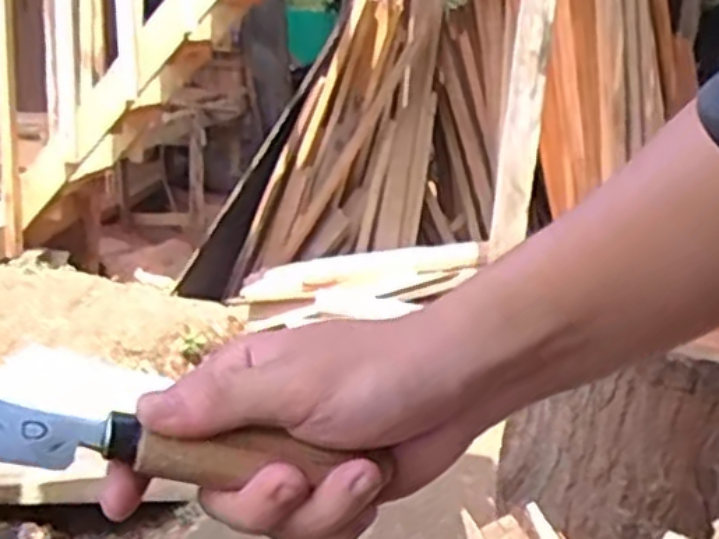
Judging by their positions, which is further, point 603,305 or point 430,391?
point 603,305

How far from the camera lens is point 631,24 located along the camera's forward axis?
274.0cm

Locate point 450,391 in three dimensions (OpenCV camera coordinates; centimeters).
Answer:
(3.1, 4.2, 30.3)

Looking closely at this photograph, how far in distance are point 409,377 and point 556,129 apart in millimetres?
2448

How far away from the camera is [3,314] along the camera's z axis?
238.4 centimetres

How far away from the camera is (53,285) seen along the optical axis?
2.67 metres

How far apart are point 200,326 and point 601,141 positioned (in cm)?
136.6

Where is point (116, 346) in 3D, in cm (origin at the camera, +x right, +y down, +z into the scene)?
(-64.2, 20.5, 225.7)

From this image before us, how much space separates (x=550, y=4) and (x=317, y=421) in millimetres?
2391

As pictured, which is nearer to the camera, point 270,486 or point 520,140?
point 270,486

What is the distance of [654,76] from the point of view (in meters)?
2.69

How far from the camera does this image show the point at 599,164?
277.2cm

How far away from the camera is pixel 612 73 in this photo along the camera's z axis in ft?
8.96

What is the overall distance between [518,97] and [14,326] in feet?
5.07

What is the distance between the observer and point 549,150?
2.58 meters

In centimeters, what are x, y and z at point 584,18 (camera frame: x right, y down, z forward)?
(66.1, -74.0, 261.2)

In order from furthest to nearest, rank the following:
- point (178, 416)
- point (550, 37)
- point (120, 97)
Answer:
point (120, 97), point (550, 37), point (178, 416)

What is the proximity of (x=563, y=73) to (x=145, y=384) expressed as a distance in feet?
4.92

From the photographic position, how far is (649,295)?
330mm

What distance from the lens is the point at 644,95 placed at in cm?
273.4

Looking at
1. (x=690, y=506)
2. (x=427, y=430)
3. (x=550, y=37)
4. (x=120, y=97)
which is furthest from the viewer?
(x=120, y=97)

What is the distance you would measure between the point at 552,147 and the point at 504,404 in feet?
7.76

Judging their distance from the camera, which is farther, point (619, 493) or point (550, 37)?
point (550, 37)
